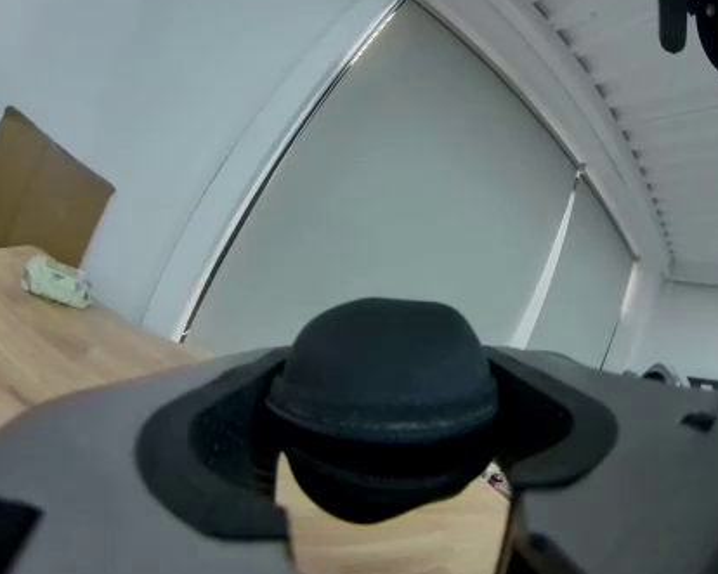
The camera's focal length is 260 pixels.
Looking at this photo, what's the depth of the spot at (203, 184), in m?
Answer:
0.633 meters
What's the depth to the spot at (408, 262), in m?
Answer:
1.084 meters
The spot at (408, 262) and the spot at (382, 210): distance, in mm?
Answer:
249 millimeters
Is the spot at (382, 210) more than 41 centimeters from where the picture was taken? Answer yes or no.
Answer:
yes
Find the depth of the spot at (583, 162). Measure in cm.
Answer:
141.6 centimeters
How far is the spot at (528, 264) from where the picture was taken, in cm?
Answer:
141.7 centimeters
